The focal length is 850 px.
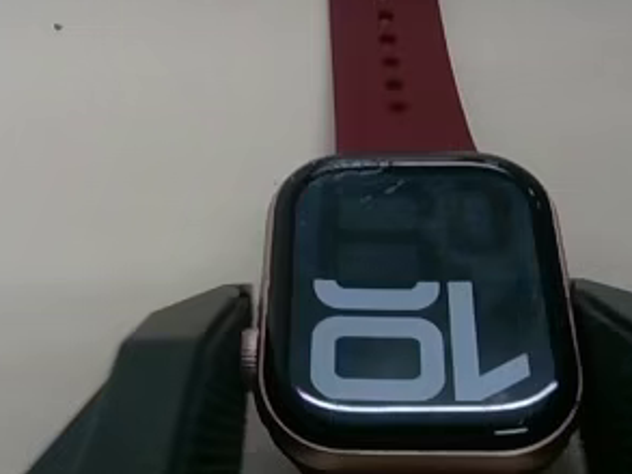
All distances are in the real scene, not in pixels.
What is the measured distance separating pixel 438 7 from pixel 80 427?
0.361ft

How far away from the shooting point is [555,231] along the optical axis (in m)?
0.100

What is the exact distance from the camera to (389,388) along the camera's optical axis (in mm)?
87

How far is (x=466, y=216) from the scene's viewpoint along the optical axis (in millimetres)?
100

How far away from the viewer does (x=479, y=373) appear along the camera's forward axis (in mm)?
87

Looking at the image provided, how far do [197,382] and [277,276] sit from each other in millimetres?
24

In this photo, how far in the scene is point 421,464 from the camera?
8.6cm

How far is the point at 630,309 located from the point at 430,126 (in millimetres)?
50

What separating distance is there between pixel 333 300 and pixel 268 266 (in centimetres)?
1.0

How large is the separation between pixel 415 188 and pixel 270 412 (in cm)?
3.3

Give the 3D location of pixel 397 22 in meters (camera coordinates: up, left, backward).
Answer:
(0.038, -0.014, -0.150)

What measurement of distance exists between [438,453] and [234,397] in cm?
2.2

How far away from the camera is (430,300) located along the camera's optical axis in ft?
0.305

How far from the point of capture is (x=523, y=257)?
0.095 metres

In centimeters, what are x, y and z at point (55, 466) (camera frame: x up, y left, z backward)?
(-1.8, 2.1, -6.7)

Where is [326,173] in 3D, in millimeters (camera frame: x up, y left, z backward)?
(8, -1, -106)

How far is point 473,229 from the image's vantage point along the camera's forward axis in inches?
3.87

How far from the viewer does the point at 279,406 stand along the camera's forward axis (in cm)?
8.9
